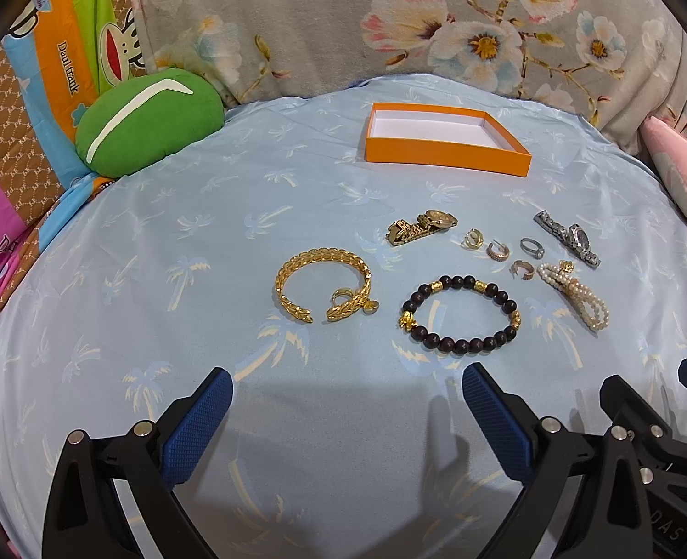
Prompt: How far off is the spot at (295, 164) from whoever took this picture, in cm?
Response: 31.9 cm

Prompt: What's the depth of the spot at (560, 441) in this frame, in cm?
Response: 5.2 cm

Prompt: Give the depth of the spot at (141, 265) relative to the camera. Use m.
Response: 0.209 m

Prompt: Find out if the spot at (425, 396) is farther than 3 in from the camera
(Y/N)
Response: Y

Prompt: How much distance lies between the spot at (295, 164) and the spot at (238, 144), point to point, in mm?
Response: 168 mm

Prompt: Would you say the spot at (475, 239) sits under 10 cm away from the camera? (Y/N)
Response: N

